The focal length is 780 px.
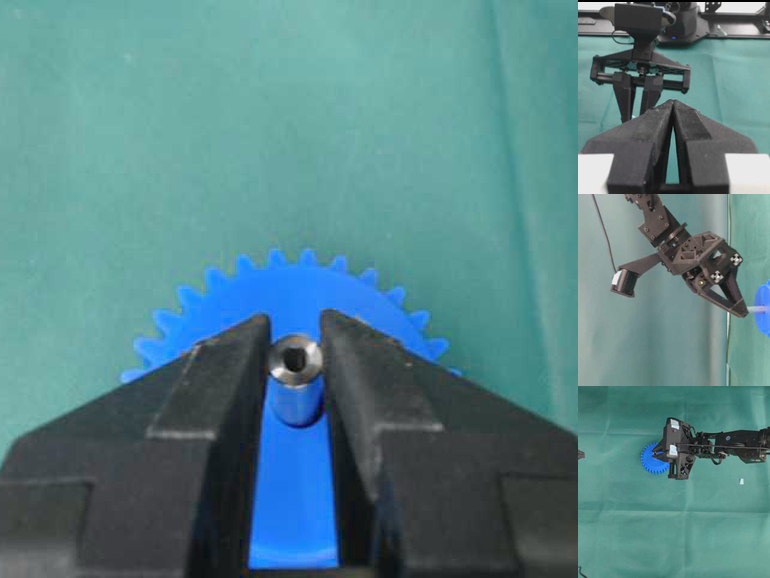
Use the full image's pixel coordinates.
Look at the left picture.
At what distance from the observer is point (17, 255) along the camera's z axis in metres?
0.233

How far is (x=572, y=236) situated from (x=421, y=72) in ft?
0.237

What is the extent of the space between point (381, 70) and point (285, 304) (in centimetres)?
10.1

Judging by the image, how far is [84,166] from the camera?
242 millimetres

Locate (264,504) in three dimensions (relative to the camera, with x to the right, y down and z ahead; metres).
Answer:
(-0.006, 0.050, 0.181)

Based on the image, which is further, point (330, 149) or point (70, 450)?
point (330, 149)

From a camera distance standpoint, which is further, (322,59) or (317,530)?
(322,59)

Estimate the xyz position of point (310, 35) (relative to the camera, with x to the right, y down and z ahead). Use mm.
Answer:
(7, -84, 261)

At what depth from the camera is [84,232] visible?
23.6 cm

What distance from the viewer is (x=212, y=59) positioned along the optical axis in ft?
0.839

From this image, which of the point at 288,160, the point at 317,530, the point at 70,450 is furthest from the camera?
the point at 288,160

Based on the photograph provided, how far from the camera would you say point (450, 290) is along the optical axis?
23.6 cm

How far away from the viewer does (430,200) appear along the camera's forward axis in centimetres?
24.5

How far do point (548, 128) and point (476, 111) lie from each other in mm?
24

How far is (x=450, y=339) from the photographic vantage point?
23.2cm

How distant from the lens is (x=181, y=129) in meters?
0.247

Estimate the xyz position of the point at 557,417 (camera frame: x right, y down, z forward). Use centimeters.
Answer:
(7.9, 3.8, 22.9)

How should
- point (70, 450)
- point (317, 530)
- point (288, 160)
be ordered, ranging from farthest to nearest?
1. point (288, 160)
2. point (317, 530)
3. point (70, 450)

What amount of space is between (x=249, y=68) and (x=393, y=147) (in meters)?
0.054

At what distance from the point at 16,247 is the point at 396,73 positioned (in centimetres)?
13.3

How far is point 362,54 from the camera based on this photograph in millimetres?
259

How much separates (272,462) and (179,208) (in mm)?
90

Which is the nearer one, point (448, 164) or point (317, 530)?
point (317, 530)
